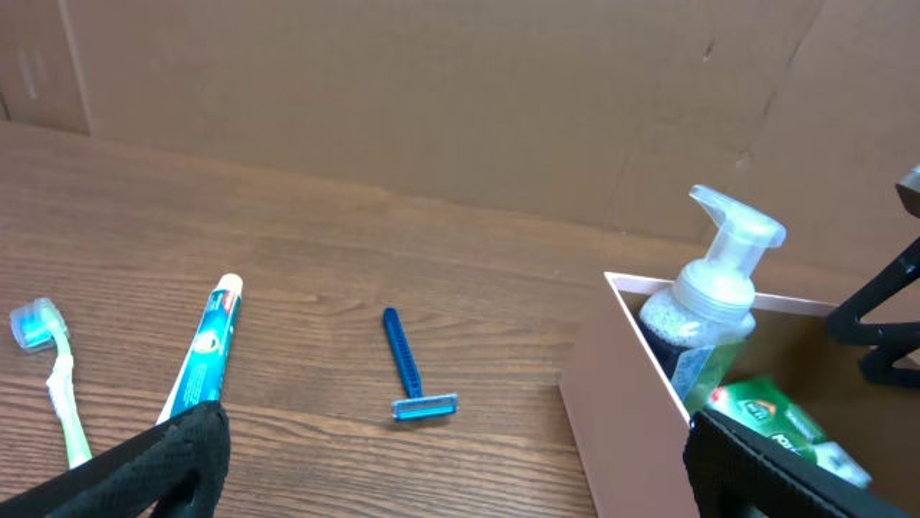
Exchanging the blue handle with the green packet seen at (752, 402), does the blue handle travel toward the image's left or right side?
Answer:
Right.
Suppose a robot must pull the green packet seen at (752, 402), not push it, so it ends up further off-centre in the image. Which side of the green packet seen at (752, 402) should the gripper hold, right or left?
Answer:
Right.
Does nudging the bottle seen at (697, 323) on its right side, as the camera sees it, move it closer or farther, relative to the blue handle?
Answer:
Closer.
